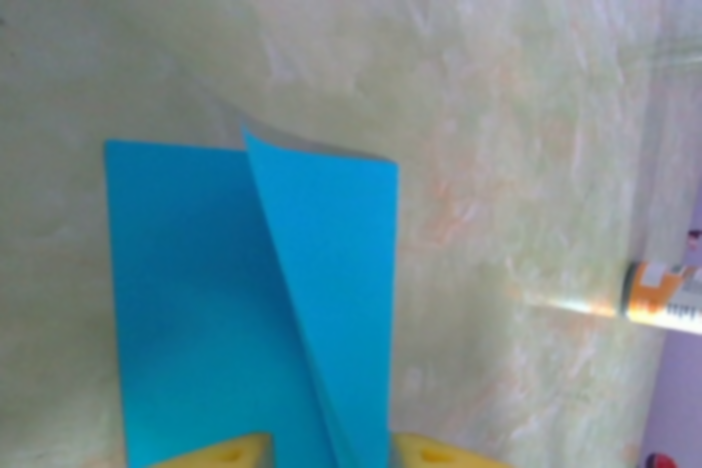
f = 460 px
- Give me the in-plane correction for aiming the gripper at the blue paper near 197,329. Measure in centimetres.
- 3.4 cm left, then 0.5 cm up
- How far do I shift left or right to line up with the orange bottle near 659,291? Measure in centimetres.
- 26.5 cm right
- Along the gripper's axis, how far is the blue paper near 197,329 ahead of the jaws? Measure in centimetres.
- 2.7 cm
